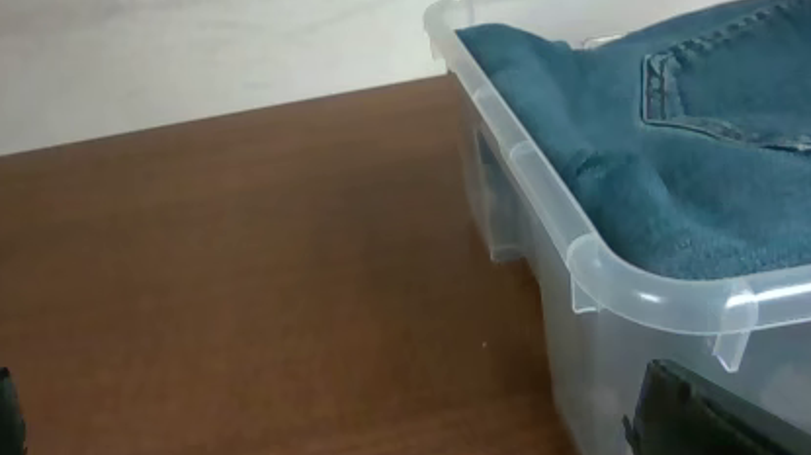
depth of the blue-grey garment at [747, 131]: 0.26 m
lateral correction for the blue-grey garment: right by 0.17 m
